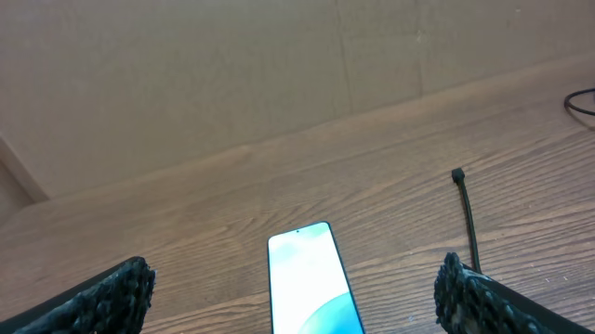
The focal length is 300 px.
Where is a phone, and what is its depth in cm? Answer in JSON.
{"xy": [312, 301], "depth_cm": 26.7}
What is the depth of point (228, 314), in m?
0.29
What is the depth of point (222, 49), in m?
0.55
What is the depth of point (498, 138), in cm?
42.6
